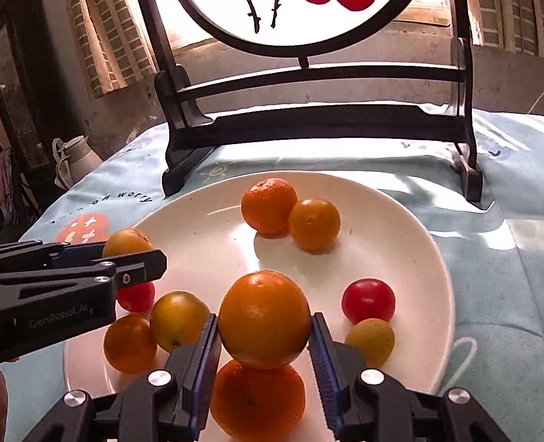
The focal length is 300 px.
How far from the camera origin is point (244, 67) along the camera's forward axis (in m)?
0.908

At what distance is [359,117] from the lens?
302mm

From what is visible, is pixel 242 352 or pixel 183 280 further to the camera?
pixel 183 280

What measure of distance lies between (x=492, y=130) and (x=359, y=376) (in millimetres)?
422

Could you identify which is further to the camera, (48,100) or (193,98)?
(48,100)

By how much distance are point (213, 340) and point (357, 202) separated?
166 mm

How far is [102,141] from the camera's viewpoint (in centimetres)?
130.9

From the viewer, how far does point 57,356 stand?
0.180 meters

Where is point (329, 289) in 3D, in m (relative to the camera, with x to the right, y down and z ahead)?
(0.038, 0.045, 0.188)

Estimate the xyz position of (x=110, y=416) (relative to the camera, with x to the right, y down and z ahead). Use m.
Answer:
(-0.043, 0.051, 0.057)

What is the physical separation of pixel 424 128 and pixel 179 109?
0.974ft

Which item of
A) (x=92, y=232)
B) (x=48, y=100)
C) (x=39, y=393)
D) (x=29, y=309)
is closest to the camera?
(x=29, y=309)

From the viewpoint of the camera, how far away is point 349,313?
0.504 feet

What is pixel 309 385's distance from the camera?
0.139 m

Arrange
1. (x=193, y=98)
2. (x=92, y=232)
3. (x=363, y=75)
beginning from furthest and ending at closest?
(x=193, y=98)
(x=92, y=232)
(x=363, y=75)

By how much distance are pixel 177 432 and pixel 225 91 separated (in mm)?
340

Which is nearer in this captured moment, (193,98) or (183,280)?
(183,280)

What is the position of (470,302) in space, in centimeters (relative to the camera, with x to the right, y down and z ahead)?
(13.0, 5.0, 15.5)

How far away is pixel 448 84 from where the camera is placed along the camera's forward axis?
72.9 centimetres

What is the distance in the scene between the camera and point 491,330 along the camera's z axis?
135 millimetres

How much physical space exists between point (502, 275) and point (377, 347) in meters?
0.121

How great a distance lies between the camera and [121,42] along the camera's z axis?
833 millimetres

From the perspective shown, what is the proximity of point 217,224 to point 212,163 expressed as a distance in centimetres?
14.6
